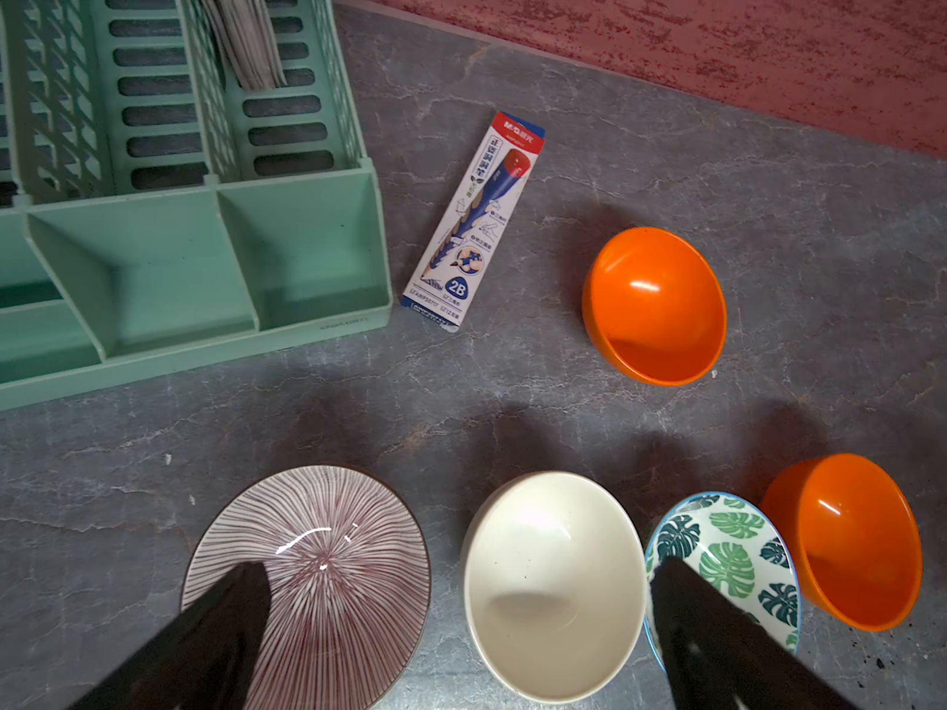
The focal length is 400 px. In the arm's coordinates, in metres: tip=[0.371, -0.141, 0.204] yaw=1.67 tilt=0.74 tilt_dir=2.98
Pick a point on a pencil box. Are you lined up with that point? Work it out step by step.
Pencil box: at (476, 214)
Where the gripper would land if lowered straight down: (408, 513)
Gap right in the image ~ 0.055 m
Gap up in the image ~ 0.201 m
Image right, in the arm's axes = (cos(yaw), sin(yaw)) = (cos(1.67), sin(1.67)) = (-0.099, 0.995)
Image up, in the arm's axes = (-sin(yaw), cos(yaw)) = (-0.995, -0.099)
Move = gap right * image right + gap up * image up = 0.055 * (-0.099, 0.995) + 0.201 * (-0.995, -0.099) = (-0.205, 0.035) m
Goal = tip + move = (0.371, -0.141) + (-0.205, 0.035) = (0.166, -0.106) m
Distance to move = sqrt((-0.205)**2 + 0.035**2) = 0.208 m
Lined up (within 0.02 m)? 0.208 >= 0.02, so no
